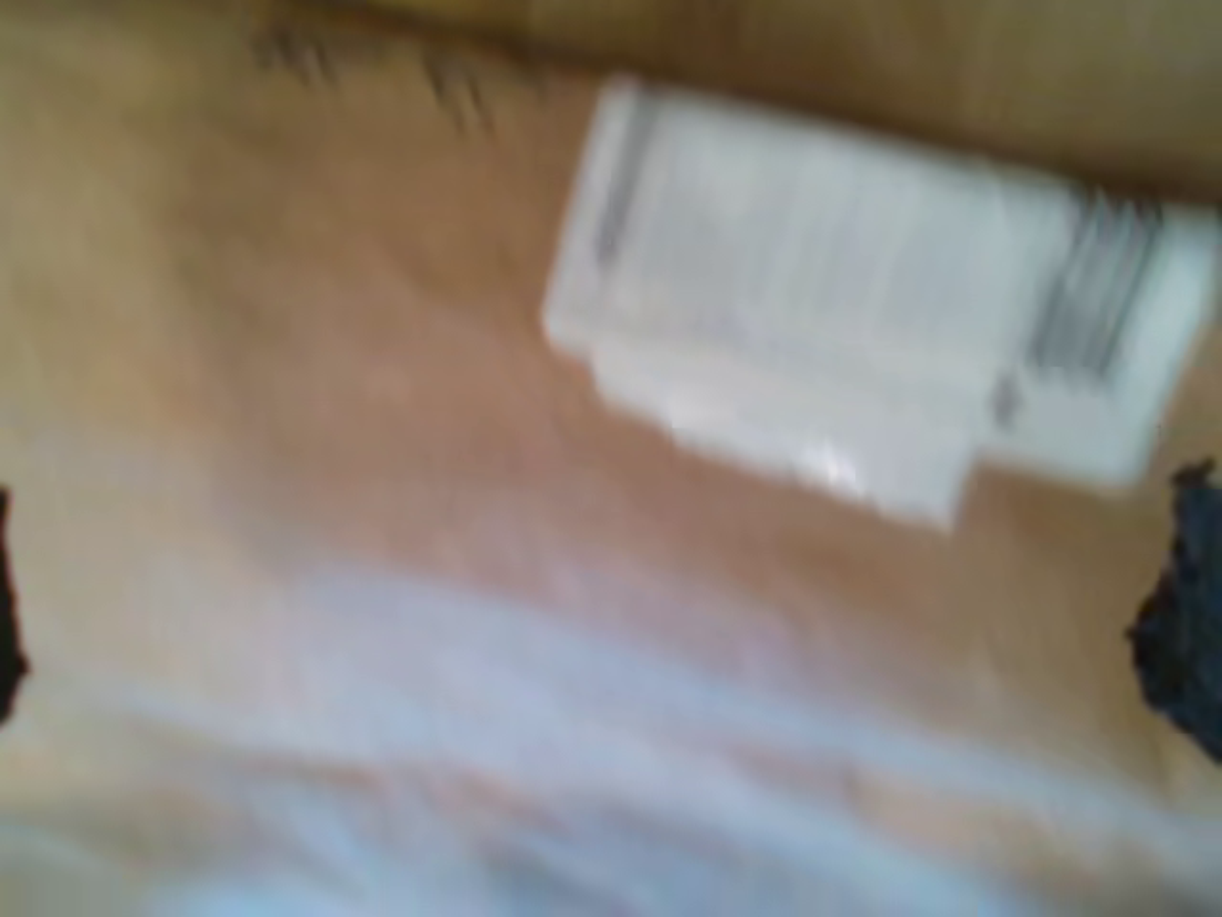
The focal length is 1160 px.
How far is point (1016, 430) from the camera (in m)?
0.145
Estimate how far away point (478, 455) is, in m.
0.165
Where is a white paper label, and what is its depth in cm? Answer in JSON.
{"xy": [860, 304], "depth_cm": 14.5}
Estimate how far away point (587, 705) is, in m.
0.189
